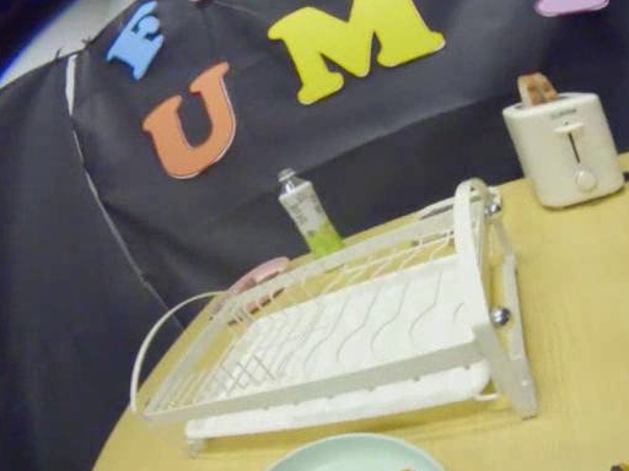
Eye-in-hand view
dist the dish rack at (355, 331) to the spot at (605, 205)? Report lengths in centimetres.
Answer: 36.3
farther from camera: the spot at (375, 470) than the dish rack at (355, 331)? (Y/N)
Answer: N
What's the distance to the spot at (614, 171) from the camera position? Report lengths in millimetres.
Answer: 392
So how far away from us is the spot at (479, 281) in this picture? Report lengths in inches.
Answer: 7.6
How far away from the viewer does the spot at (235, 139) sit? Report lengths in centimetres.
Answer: 98.3
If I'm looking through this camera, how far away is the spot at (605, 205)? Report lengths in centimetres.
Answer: 40.8
